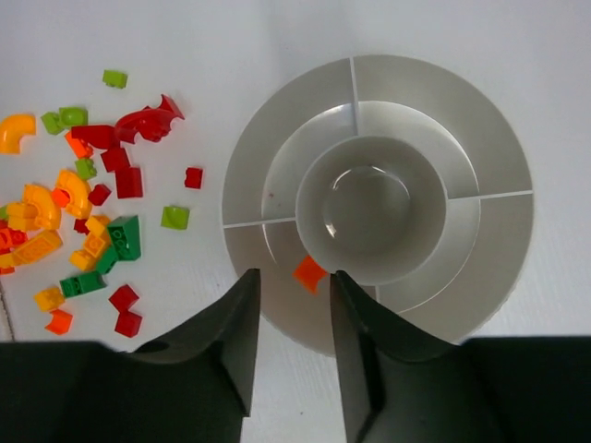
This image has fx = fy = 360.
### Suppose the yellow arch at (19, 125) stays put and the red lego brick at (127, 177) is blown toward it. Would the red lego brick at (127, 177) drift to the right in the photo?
no

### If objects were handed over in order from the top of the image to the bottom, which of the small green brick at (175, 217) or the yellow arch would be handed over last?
the small green brick

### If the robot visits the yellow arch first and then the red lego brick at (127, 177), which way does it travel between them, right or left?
right

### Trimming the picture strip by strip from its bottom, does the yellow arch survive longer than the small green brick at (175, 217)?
yes

